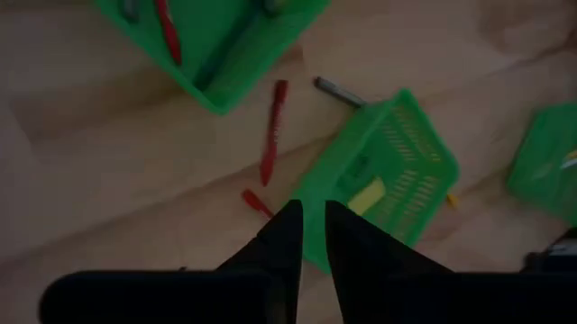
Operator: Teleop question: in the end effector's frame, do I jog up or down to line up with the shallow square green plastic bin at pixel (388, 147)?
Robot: down
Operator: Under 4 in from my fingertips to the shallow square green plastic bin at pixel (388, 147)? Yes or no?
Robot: no
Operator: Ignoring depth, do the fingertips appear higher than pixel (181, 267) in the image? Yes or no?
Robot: yes
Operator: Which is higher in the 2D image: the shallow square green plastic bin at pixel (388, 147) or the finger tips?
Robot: the shallow square green plastic bin at pixel (388, 147)
